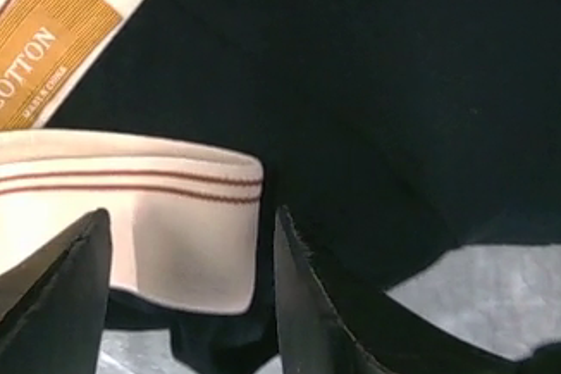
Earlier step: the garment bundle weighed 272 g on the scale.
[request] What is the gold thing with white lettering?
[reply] It is a printed paper-like label, seen only in part.
[request] How far must you still advance to be level with the waistband near x=80, y=176? [centimeters]
[reply] 1.9 cm
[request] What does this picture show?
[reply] Two dark gripper fingers are over a pale striped piece of fabric, with black cloth, part of a printed label and a grey surface also in view.
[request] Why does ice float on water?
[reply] Ice is less dense than liquid water because water expands as it freezes.
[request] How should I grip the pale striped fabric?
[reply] Pinch it gently by its folded edge and lift slowly so it doesn't stretch or snag.
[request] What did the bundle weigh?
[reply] 272 g
[request] Determine the left-right offset of the waistband near x=80, y=176 from the fingertips. [centimeters]
[reply] left by 2.7 cm
